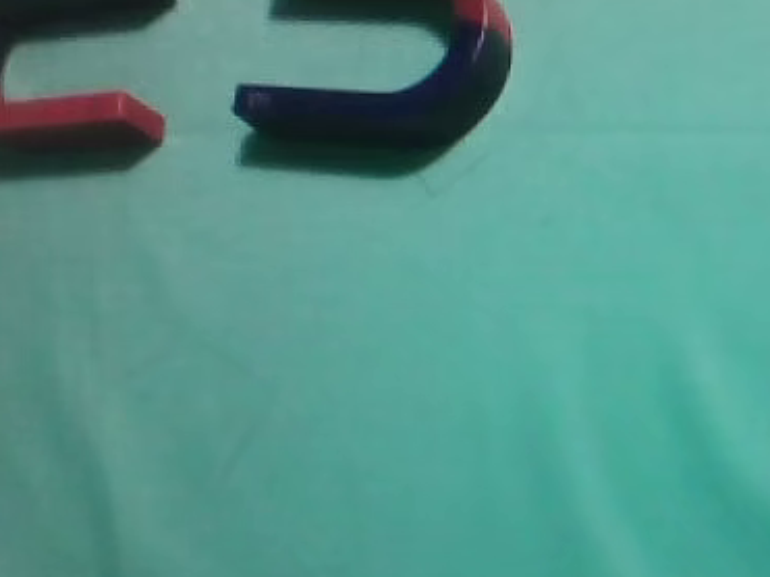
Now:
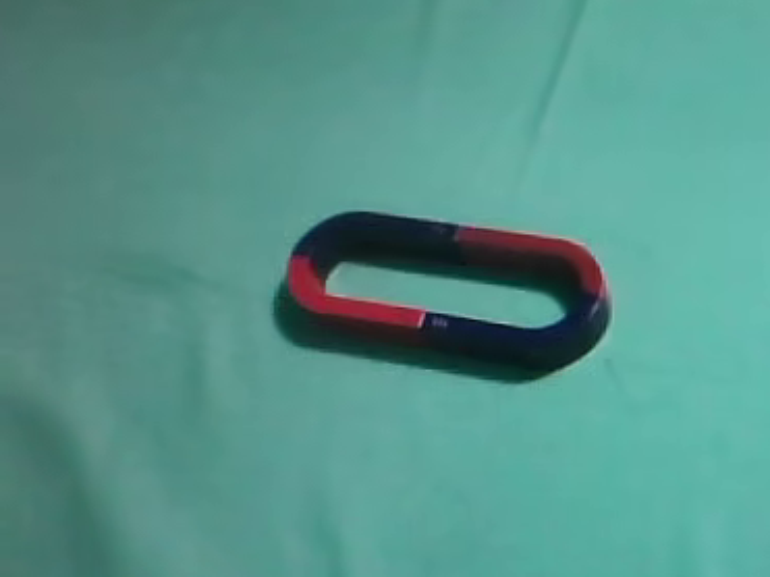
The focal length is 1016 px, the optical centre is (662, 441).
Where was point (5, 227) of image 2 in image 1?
out of view
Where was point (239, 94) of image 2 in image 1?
out of view
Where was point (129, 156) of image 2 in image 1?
out of view
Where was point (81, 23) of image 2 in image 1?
out of view
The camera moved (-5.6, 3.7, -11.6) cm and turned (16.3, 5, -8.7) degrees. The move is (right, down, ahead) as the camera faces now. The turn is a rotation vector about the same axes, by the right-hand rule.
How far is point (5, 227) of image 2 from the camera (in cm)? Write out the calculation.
In image 1: out of view, so can't triangulate
Depth by eye ≈ 53.2 cm
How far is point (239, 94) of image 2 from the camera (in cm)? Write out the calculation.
In image 1: out of view, so can't triangulate
Depth by eye ≈ 55.2 cm
